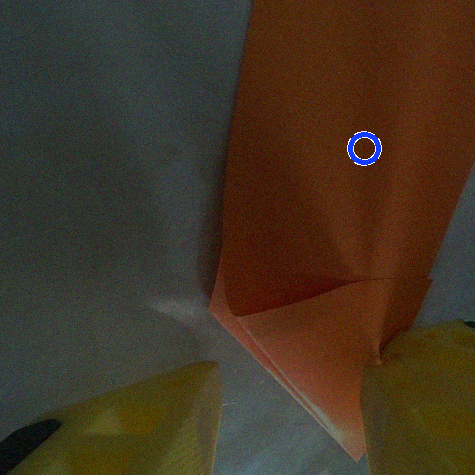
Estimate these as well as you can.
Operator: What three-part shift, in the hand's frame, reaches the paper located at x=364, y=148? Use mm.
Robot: Right 19 millimeters / up 49 millimeters / forward 34 millimeters.
